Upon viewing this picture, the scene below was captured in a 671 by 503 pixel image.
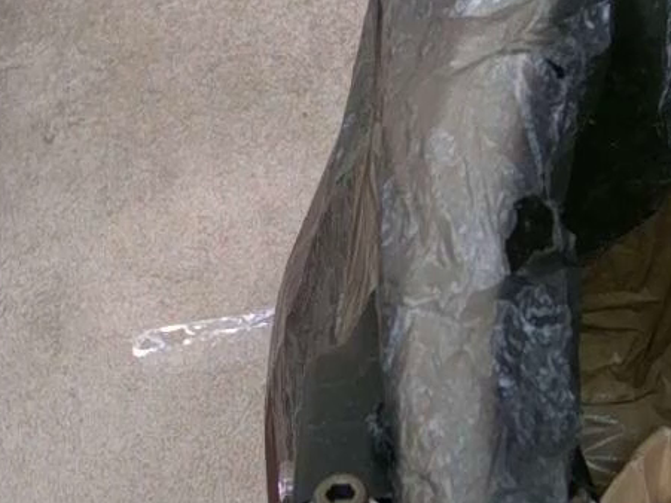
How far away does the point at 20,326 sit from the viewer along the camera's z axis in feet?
2.183

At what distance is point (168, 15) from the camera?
0.850 m

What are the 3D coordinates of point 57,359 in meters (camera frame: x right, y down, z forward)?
(-0.245, 0.072, 0.646)

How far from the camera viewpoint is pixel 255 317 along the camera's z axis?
2.129 ft

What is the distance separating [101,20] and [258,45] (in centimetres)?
19.6

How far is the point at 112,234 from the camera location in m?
0.708

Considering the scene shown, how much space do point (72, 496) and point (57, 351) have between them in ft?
0.365

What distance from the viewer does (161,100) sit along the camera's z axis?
2.578 ft

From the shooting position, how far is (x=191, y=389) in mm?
619

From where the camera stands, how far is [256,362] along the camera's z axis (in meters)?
0.623

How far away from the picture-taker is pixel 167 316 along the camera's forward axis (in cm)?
65.7

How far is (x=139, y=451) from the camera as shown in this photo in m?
0.596

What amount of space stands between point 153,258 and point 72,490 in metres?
0.178

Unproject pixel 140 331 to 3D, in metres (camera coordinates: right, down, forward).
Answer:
(-0.173, 0.054, 0.653)

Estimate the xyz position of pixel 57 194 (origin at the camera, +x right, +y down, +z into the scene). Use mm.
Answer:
(-279, -42, 739)
